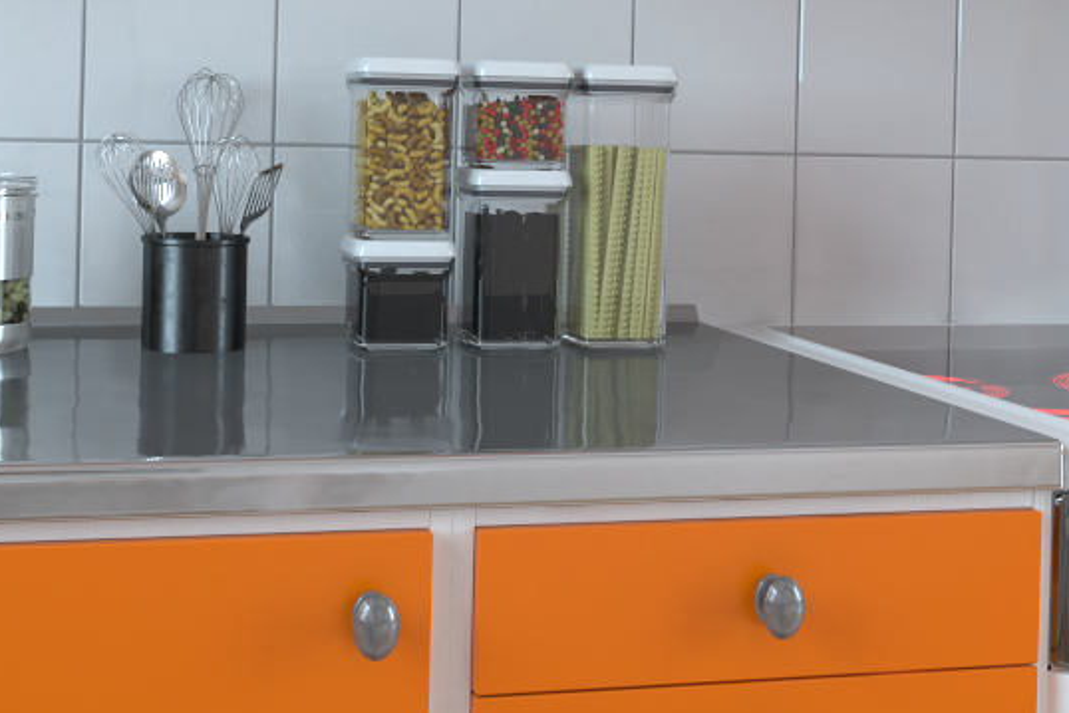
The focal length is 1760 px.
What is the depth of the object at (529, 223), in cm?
162.9
